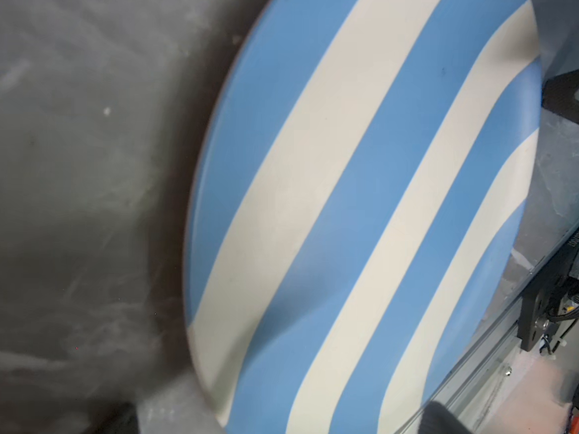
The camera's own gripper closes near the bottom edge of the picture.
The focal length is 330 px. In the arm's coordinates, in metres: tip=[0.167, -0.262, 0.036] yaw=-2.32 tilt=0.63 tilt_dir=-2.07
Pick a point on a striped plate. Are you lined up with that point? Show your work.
Striped plate: at (365, 169)
Going straight down, the gripper lands at: (244, 381)
Gap right in the image ≈ 0.049 m
Gap up in the image ≈ 0.060 m
Image right, in the arm's axes = (cos(yaw), sin(yaw)) = (cos(-2.32), sin(-2.32)) = (-0.681, -0.732)
Image up, in the arm's axes = (-sin(yaw), cos(yaw)) = (0.732, -0.681)
Move = gap right × image right + gap up × image up = 0.049 × (-0.681, -0.732) + 0.060 × (0.732, -0.681) = (0.011, -0.077) m
Target = tip + move = (0.167, -0.262) + (0.011, -0.077) = (0.178, -0.339) m
Length of the move = √(0.011² + (-0.077)²) = 0.078 m
Lined up (within 0.02 m)? 0.078 ≥ 0.02, so no
